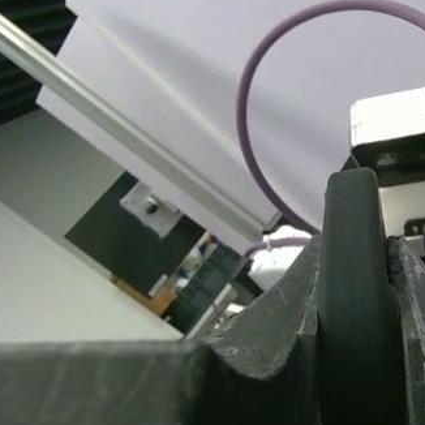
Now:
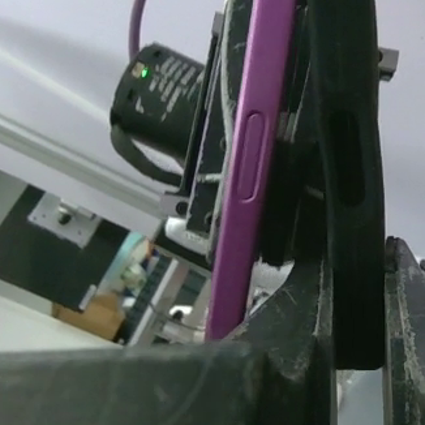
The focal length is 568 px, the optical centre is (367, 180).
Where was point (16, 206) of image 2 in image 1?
[111, 188]
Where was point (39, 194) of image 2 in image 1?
[134, 182]
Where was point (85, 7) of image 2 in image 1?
[216, 29]
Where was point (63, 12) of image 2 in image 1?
[195, 30]
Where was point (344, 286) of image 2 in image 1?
on the gripper
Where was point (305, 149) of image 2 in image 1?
out of view
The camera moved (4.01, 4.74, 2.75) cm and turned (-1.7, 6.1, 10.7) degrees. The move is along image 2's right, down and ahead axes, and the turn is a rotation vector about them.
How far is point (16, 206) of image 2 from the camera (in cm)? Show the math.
In image 1: (111, 188)
Lens distortion: too large to triangulate
Depth by eye: about 113.3 cm
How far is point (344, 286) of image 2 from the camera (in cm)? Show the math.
In image 1: it moves with the camera, so can't triangulate
Depth by eye: about 10.3 cm
